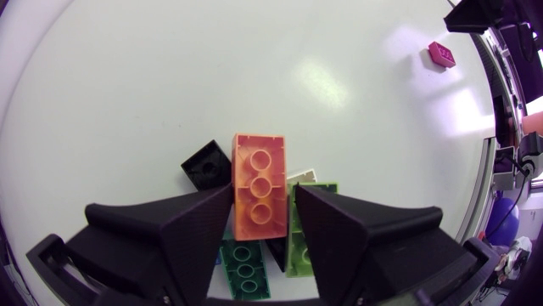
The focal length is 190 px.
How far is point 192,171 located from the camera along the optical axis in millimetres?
130

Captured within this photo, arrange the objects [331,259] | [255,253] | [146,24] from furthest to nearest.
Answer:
[146,24] > [255,253] > [331,259]

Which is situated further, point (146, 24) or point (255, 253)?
point (146, 24)

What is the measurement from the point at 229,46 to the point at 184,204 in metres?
0.150

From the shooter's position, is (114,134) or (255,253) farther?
(114,134)

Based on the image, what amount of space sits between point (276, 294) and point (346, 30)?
0.293m

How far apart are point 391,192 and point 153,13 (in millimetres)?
340

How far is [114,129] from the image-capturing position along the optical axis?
0.487 ft

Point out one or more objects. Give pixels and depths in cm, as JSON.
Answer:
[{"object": "long orange brick", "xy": [259, 195], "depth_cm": 12.7}, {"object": "light green brick", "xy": [303, 247], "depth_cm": 11.3}, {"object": "black brick", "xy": [205, 164], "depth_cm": 13.2}, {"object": "dark green brick", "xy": [247, 268], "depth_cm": 12.6}]

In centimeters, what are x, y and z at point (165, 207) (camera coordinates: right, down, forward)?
(-4.1, 3.0, 7.1)

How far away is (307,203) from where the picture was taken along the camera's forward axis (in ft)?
0.359

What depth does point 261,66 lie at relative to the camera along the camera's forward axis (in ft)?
0.556

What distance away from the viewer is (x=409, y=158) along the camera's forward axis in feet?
0.557

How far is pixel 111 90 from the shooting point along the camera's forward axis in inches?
6.05

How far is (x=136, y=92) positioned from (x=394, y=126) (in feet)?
0.881

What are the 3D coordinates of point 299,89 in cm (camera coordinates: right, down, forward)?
(3.3, -4.4, 16.9)

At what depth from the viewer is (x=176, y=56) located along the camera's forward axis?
0.540ft

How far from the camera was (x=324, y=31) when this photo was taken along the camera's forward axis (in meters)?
0.183
